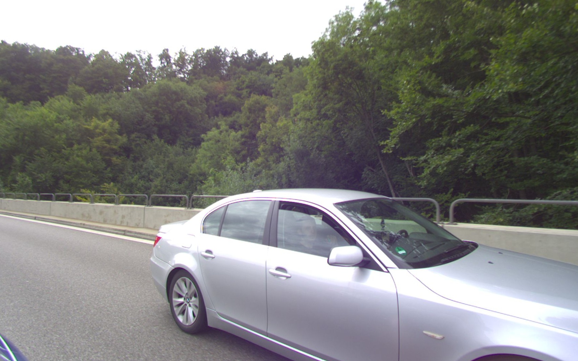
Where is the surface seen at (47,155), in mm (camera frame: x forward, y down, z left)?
(53397, -3971, 39213)

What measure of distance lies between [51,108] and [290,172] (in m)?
72.6

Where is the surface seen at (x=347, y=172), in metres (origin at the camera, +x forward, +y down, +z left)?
(30.08, -0.70, -5.17)

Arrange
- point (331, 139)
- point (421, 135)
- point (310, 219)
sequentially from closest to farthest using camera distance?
1. point (310, 219)
2. point (331, 139)
3. point (421, 135)

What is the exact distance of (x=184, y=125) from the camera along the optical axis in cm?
7733

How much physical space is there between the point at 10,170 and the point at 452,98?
2693 inches

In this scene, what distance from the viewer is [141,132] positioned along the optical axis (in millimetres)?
73315

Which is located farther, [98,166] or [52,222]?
[98,166]

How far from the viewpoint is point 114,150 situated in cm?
6048

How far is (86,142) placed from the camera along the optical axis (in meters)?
59.2

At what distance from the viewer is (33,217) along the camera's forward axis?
54.2 ft

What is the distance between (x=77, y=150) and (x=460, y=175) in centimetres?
5824

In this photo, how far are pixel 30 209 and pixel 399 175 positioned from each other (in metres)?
20.9

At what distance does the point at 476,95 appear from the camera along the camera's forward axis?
9.18m

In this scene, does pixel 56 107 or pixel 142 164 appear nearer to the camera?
pixel 142 164

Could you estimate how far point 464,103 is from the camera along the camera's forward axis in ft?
31.2

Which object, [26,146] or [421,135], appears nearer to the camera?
[421,135]

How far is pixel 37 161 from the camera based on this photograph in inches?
1921

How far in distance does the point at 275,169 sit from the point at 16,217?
48.3 ft

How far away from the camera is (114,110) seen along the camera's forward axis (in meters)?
69.2

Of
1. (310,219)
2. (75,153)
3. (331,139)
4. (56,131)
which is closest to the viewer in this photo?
(310,219)

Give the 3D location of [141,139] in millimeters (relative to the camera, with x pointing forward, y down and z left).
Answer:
(70227, -8345, 31142)

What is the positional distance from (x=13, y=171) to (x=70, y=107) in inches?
1038
